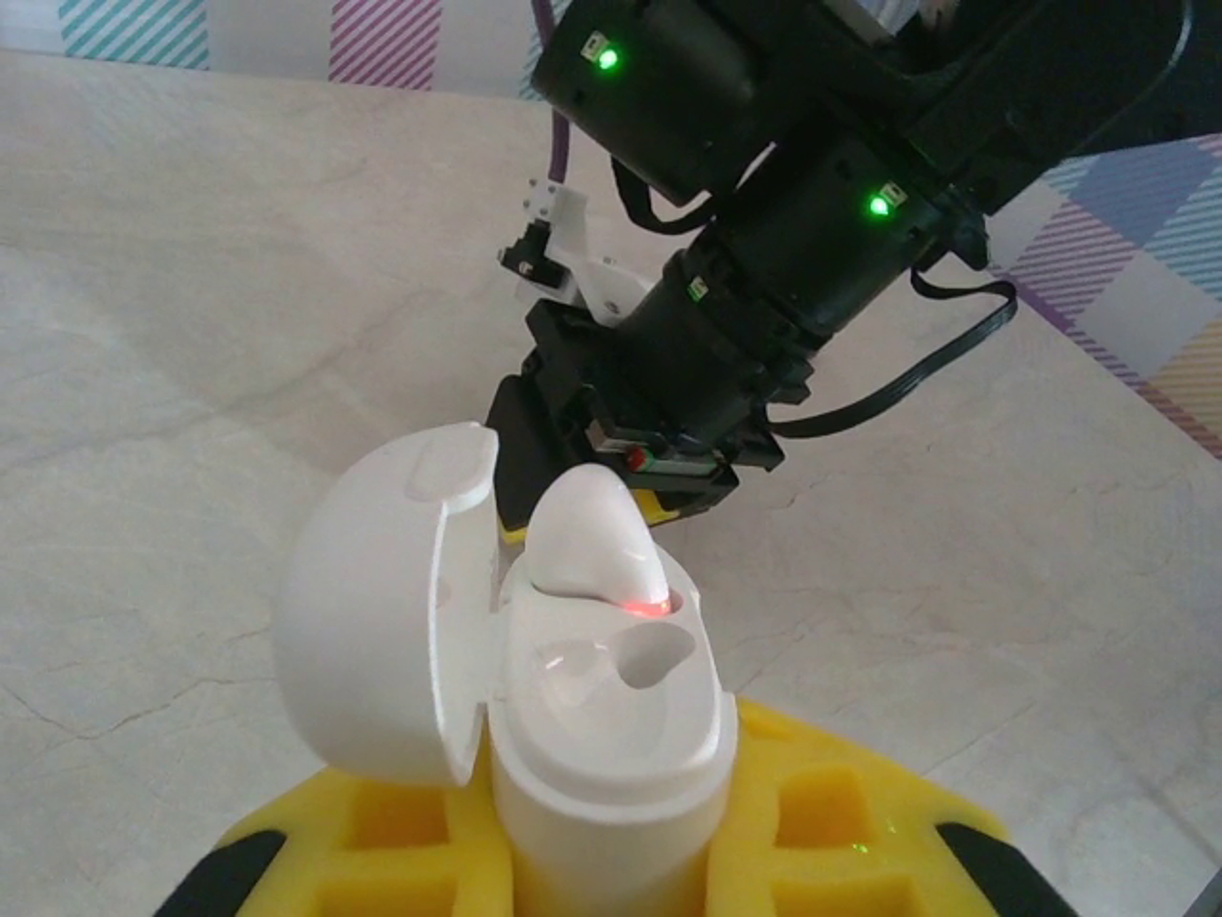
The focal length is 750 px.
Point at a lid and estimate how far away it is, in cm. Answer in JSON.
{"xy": [384, 621], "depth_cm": 5.6}
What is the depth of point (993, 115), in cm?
17.5
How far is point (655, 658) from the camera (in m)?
0.073
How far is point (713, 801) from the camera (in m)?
0.060
